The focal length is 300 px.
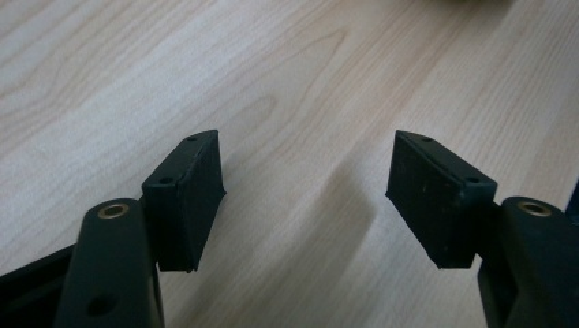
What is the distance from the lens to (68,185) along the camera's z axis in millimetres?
99

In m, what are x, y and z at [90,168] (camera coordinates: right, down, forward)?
(-0.069, 0.002, 0.101)

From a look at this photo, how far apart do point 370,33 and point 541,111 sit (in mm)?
93

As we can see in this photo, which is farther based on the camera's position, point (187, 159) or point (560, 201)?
point (560, 201)

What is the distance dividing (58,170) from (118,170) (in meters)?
0.02

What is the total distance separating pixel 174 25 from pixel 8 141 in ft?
0.24

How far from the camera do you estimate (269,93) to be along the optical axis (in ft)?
0.40

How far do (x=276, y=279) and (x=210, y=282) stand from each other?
2.2 cm

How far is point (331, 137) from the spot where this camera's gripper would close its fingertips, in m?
0.02

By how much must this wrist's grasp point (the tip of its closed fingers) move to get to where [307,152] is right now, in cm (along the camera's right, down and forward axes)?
(0.3, 0.0, 1.0)

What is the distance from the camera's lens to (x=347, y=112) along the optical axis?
4.94 inches

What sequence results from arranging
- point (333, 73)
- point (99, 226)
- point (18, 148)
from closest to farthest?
point (99, 226)
point (18, 148)
point (333, 73)

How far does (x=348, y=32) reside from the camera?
137mm

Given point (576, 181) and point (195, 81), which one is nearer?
point (195, 81)

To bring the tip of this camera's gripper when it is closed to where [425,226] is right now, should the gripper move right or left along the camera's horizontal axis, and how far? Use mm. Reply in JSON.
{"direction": "right", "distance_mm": 34}

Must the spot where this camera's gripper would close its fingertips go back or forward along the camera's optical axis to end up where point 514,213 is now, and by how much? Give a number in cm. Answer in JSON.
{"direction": "back", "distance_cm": 4.2}

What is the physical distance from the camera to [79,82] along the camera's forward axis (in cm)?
10.9

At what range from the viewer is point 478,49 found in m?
0.15

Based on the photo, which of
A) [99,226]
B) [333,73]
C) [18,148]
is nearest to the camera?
[99,226]

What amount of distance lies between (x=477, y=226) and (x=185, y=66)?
113 mm

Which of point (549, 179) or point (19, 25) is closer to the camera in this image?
point (19, 25)

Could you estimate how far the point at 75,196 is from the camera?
98 mm

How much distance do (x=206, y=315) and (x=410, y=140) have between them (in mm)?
86

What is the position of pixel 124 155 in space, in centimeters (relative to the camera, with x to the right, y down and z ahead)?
(-5.8, -0.3, 10.5)

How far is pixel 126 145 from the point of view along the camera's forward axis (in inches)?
4.16

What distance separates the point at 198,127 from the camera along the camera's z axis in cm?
11.2

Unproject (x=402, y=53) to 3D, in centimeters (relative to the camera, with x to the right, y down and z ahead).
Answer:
(5.3, -5.2, 14.0)
